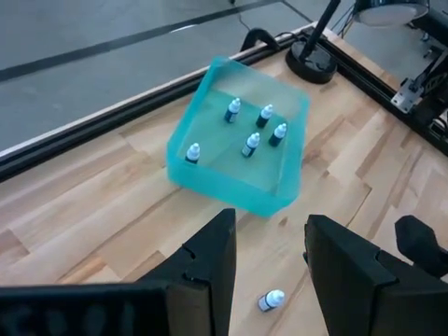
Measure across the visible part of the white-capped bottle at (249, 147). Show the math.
Actual size ≈ 3.9 cm
Opposite edges: (245, 156), (257, 133)
Size in pixels = √((257 - 245)² + (156 - 133)²) = 26 px
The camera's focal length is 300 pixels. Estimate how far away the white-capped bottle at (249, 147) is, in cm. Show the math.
Distance = focal length · actual size / size in pixels = 300 · 3.9 / 26 = 45.0 cm
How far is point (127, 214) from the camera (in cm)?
36.1
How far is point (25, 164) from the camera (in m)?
0.351
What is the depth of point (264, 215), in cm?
41.5
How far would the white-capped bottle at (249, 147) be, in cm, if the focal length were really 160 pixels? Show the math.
Distance = focal length · actual size / size in pixels = 160 · 3.9 / 26 = 24.0 cm
